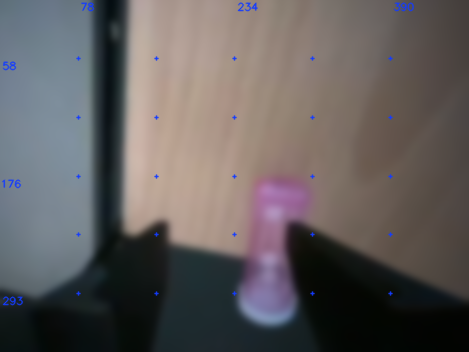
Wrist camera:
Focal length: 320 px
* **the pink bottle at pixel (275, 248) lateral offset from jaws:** 20 mm to the right
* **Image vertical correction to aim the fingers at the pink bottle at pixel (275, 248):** Down
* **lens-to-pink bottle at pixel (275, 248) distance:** 139 mm
